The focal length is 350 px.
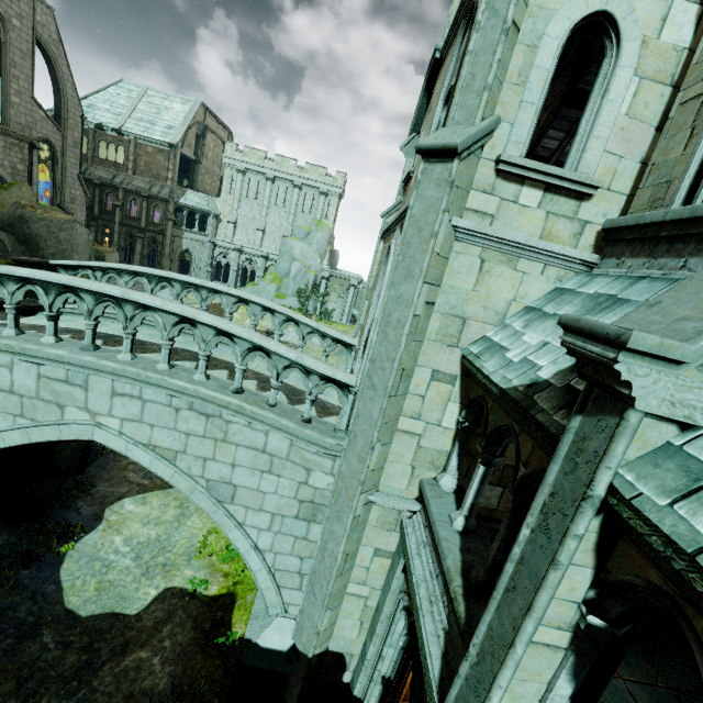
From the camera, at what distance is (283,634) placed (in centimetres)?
716

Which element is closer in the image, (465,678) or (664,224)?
(465,678)

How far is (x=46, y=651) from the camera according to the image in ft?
25.2

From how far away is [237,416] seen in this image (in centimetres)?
620

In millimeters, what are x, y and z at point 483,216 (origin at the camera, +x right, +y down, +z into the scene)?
(1945, -1977, 5164)

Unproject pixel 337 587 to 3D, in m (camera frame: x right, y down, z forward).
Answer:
(-0.26, 4.44, 6.62)

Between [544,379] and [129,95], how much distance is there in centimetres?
5262

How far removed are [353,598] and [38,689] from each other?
667 centimetres

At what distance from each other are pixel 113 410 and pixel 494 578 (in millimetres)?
6530

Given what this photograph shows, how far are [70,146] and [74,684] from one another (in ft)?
125

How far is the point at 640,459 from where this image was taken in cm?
230

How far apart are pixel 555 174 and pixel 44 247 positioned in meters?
16.3

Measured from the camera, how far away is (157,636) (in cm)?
837

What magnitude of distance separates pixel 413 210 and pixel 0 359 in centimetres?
738

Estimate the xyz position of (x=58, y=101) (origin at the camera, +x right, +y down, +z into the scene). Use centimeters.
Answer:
(-2372, -2025, 2848)

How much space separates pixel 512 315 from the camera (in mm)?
5496

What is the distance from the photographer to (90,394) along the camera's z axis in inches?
246

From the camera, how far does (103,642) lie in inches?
320

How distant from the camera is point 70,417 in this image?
6.36m

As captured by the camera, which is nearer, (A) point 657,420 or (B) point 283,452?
(A) point 657,420

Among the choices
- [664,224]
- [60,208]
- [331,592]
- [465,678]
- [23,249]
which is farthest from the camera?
[60,208]

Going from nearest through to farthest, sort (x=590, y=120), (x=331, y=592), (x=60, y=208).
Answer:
(x=590, y=120) < (x=331, y=592) < (x=60, y=208)

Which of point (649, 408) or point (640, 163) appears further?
point (640, 163)
